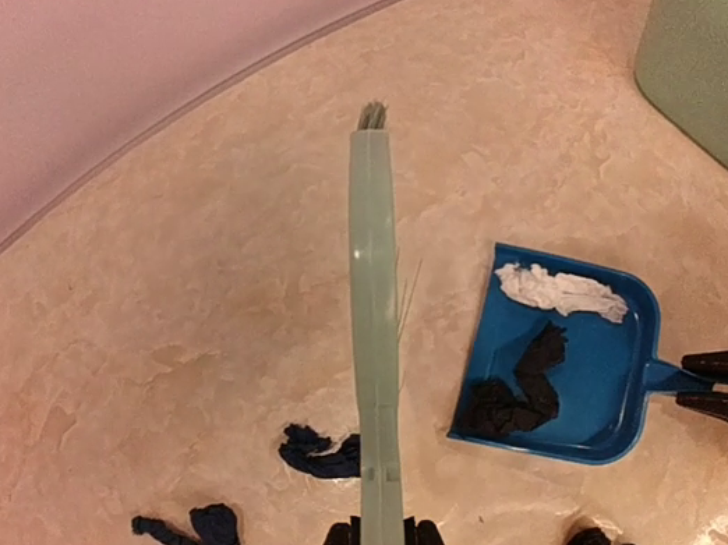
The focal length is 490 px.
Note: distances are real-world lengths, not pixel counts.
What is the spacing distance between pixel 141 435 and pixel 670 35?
48.6cm

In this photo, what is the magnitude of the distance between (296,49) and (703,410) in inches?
17.40

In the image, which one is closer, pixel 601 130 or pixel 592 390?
pixel 592 390

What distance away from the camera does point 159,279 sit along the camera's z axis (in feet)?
1.15

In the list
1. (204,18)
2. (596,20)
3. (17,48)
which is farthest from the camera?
(596,20)

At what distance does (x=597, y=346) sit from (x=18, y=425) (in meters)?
0.43

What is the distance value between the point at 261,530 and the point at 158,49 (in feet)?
1.28

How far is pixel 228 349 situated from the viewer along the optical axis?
320mm

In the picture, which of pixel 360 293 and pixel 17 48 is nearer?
pixel 360 293

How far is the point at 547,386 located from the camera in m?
0.28

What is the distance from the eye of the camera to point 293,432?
0.939 ft

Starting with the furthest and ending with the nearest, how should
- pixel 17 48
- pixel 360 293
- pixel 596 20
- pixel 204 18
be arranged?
pixel 596 20 → pixel 204 18 → pixel 17 48 → pixel 360 293

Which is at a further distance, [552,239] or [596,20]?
[596,20]

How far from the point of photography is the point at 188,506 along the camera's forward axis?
0.28m

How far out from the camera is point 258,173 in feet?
1.24

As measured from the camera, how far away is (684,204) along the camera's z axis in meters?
0.33

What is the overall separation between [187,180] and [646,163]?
0.37m

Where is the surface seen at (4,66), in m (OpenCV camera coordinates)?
(-0.285, -0.167, 0.295)

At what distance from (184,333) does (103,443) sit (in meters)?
0.10

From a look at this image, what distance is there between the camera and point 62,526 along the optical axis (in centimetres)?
27.8

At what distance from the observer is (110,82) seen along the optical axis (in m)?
0.38

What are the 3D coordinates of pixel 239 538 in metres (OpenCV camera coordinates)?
(-0.078, 0.164, 0.267)

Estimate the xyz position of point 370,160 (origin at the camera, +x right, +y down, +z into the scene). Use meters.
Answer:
(0.001, -0.026, 0.112)
